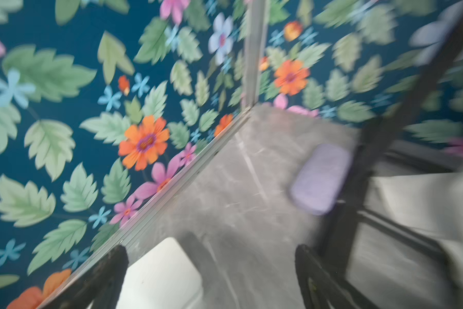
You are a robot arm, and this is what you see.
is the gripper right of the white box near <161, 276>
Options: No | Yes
Yes

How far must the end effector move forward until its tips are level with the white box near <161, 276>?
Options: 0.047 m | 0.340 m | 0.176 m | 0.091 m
0.047 m

